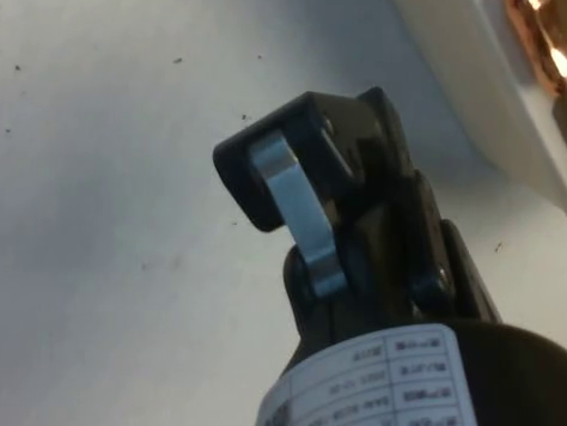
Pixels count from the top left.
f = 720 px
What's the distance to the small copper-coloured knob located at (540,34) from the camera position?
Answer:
Approximately 254 mm.
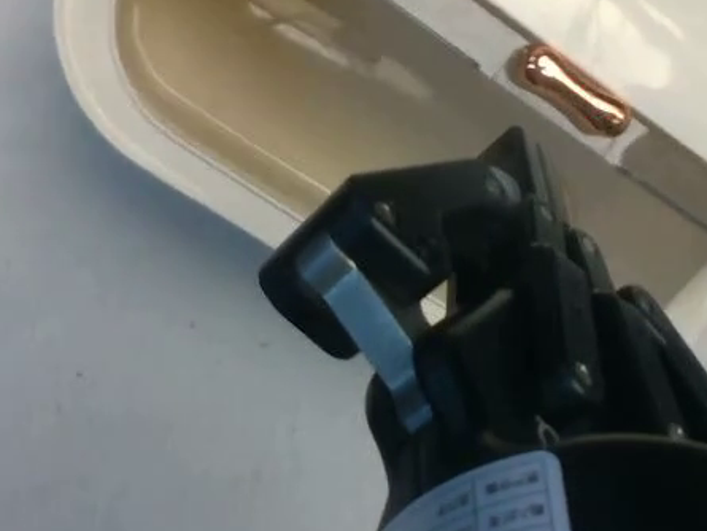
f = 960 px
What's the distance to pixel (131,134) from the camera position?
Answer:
Approximately 428 mm.
